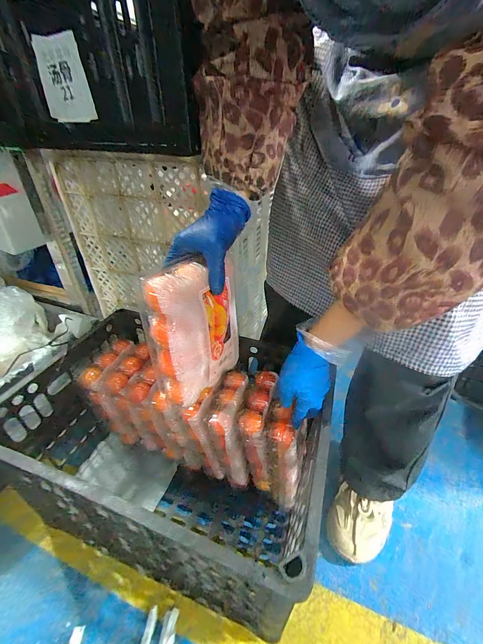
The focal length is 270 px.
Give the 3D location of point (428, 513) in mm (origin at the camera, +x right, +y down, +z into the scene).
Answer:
(373, 383, 547)

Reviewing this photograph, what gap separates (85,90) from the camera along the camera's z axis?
37.4 cm

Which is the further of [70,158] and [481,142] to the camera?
[70,158]

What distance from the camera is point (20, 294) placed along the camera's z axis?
0.65 metres

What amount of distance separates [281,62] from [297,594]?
517mm

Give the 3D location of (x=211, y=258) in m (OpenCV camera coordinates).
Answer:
(-0.035, -0.075, 0.322)

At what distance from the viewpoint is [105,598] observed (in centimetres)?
43.1

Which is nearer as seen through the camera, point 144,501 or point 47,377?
point 47,377

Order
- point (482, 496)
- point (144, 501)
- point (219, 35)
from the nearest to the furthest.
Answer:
point (219, 35) < point (144, 501) < point (482, 496)

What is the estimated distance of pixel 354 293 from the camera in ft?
0.91

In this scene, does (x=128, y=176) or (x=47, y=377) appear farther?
(x=128, y=176)

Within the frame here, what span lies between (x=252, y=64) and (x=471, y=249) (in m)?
0.28

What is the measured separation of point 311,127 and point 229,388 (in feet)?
1.41

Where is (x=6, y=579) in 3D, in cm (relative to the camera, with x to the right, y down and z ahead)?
(-38.3, 42.0, 44.8)

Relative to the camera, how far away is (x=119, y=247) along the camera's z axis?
24.35 inches

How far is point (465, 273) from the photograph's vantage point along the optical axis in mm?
220

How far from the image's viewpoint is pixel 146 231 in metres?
0.56

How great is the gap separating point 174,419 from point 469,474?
67.3 centimetres

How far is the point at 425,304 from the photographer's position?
25.4 cm

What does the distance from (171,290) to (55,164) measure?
1.558 ft

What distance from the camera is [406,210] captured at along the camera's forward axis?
8.75 inches

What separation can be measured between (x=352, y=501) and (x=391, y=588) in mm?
134

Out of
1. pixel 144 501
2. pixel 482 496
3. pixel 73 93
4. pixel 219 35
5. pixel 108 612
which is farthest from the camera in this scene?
pixel 482 496
